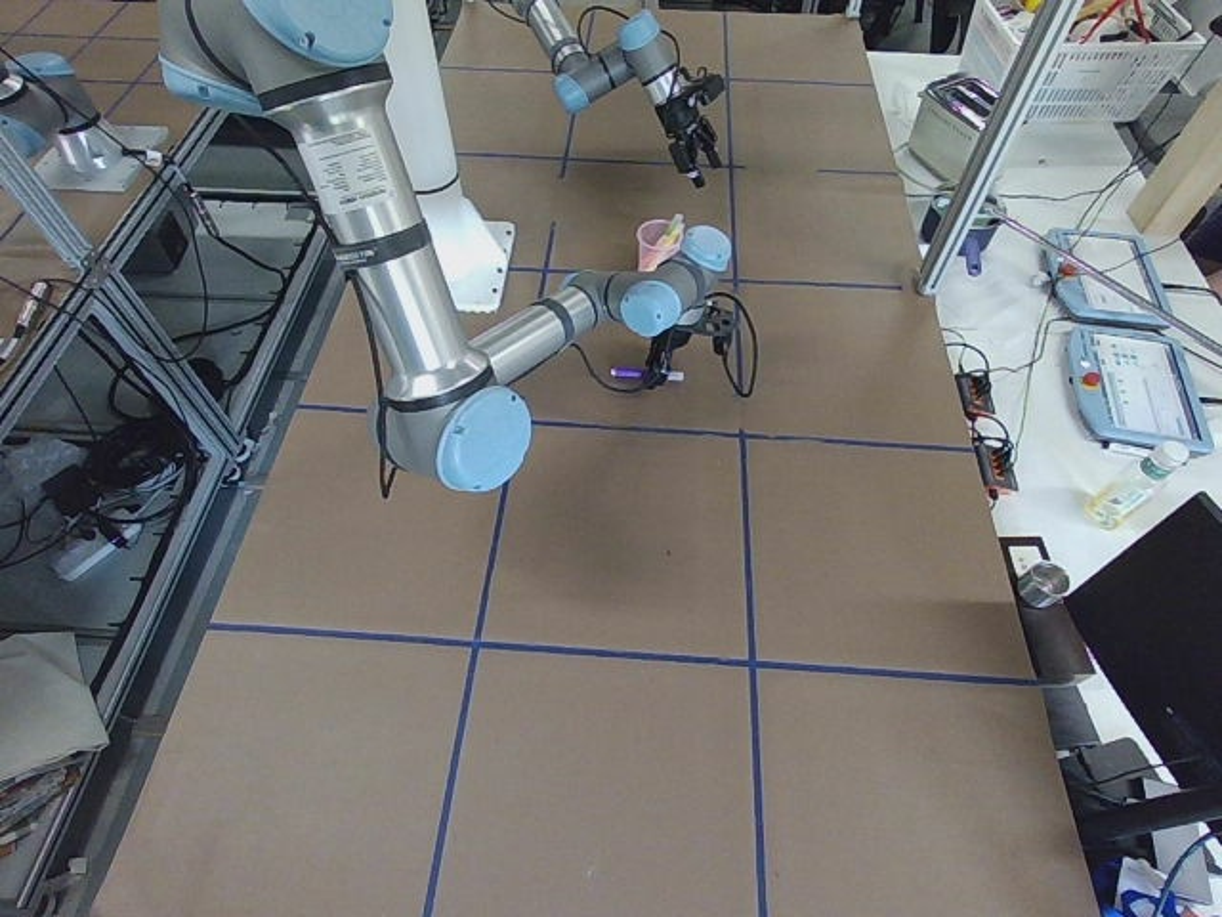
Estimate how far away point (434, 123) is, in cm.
118.8
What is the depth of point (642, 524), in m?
1.136
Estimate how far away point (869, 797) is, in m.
0.910
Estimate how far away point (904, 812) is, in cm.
89.7
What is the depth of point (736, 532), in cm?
112.8
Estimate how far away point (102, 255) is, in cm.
156.0
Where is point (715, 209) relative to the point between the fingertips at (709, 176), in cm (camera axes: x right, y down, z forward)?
3.6, 1.1, 16.3
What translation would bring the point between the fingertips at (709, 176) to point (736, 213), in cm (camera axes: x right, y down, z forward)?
8.2, 2.3, 15.3
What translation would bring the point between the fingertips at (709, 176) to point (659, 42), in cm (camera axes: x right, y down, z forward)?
-11.2, -19.1, -14.4
